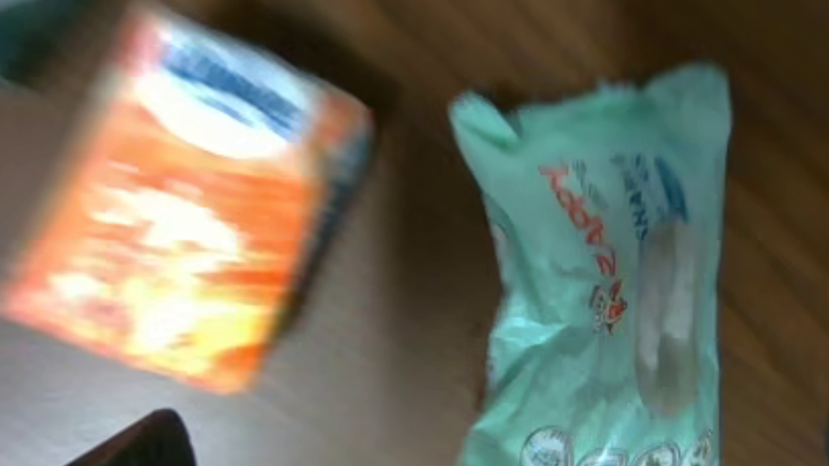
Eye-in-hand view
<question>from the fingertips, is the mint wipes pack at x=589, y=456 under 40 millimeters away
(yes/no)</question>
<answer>No.</answer>
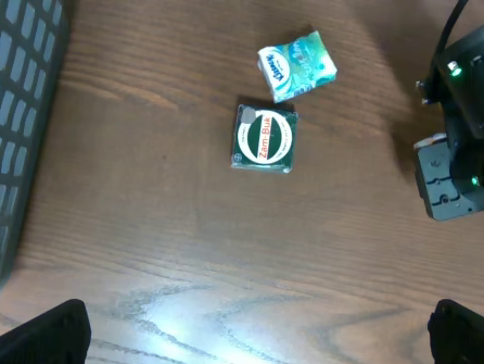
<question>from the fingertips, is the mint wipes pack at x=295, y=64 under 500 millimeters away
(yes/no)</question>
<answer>Yes.</answer>
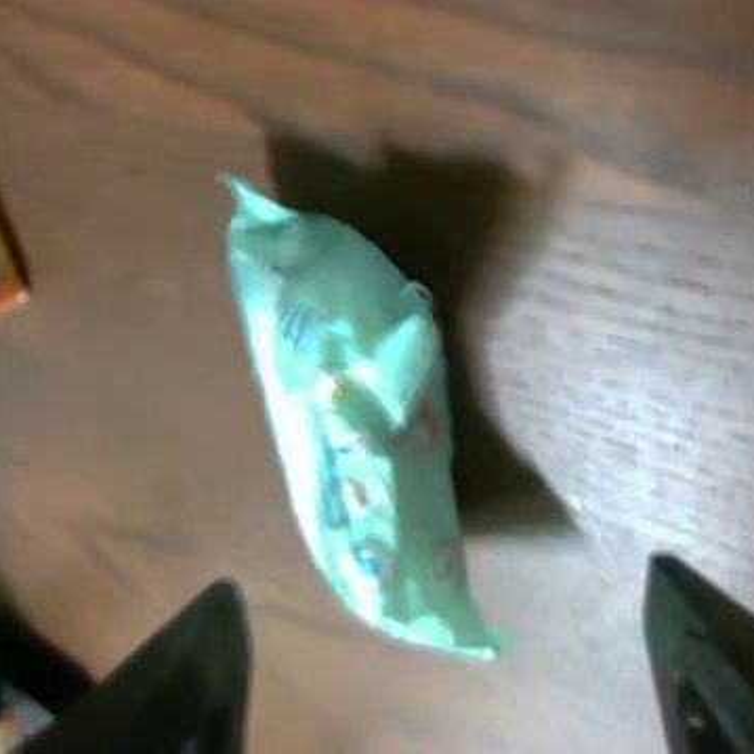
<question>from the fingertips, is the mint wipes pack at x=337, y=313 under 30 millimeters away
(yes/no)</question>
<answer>No.</answer>
